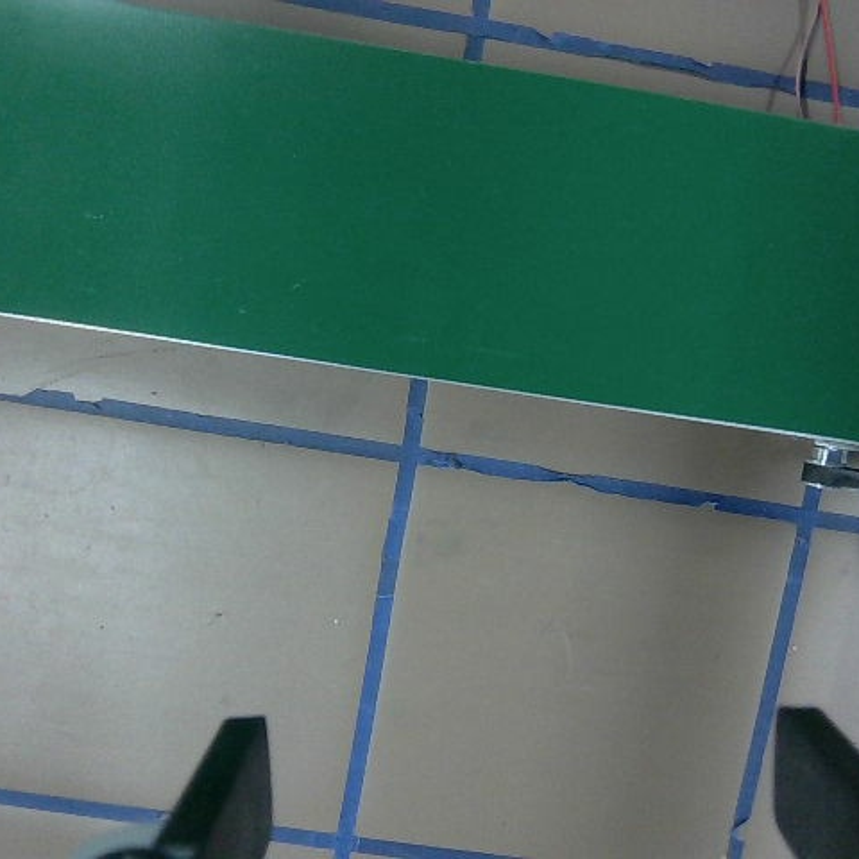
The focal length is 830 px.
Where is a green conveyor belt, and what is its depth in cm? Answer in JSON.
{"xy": [99, 161], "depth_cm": 38.8}
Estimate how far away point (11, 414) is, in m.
0.470
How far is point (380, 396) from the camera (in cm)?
47.6
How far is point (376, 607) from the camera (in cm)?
49.1
